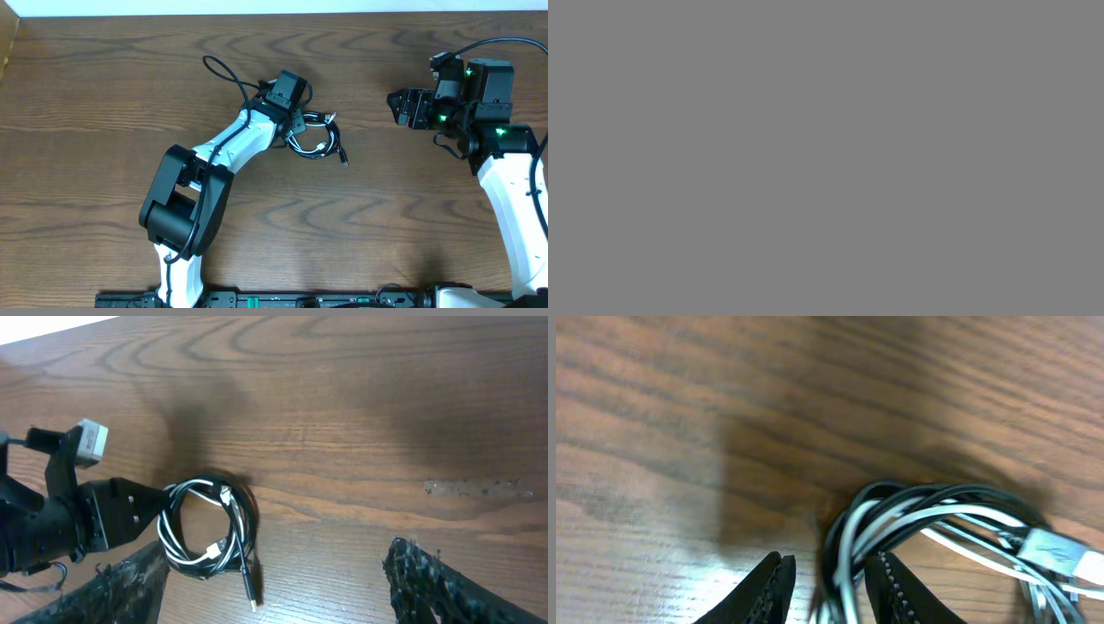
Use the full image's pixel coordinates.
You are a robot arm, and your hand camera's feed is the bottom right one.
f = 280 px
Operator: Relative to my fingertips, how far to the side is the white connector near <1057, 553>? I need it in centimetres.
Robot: Right 9.2 centimetres
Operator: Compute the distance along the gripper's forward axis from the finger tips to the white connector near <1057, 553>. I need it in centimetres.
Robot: Approximately 1.5 centimetres
